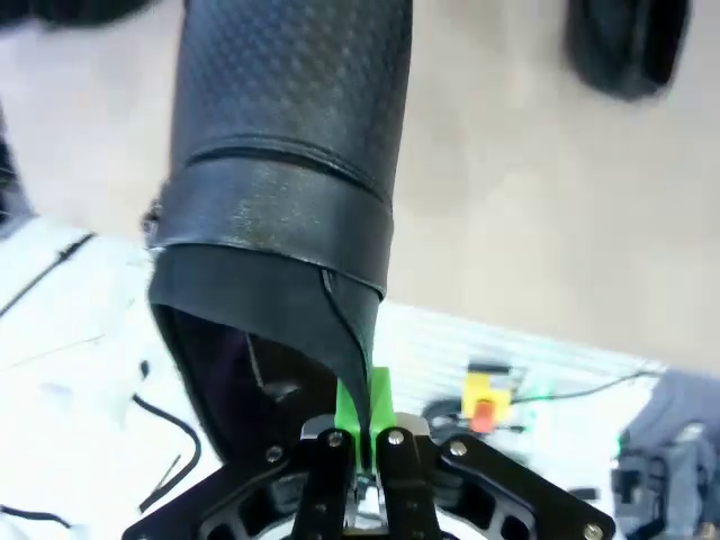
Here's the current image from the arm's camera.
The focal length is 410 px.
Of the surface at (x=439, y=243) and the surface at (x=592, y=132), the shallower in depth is the surface at (x=592, y=132).
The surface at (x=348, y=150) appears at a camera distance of 9.9 centimeters.
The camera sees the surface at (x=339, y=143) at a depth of 9.7 centimeters.
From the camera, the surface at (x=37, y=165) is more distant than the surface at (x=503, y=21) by 26.3 centimeters.
